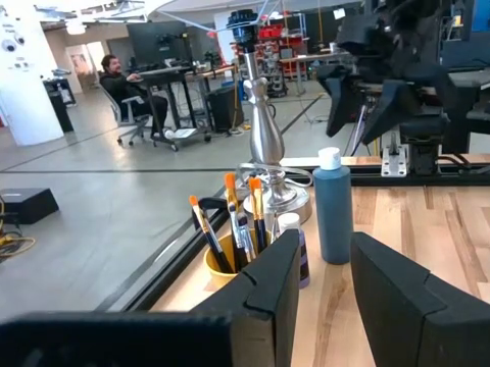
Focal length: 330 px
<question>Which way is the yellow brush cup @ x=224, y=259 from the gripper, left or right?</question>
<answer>Left</answer>
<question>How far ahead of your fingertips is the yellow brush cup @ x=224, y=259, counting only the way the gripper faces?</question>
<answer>Roughly 210 mm</answer>
